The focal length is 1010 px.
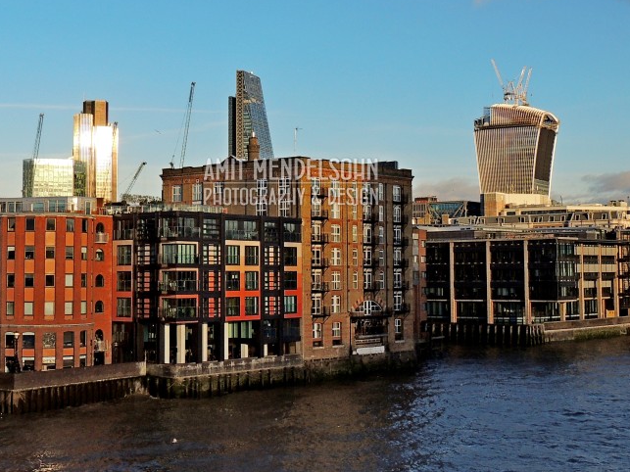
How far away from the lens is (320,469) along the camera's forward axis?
265 ft

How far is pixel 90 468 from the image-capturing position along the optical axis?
79.3m

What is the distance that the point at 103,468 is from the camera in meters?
79.5

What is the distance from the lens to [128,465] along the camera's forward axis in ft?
265
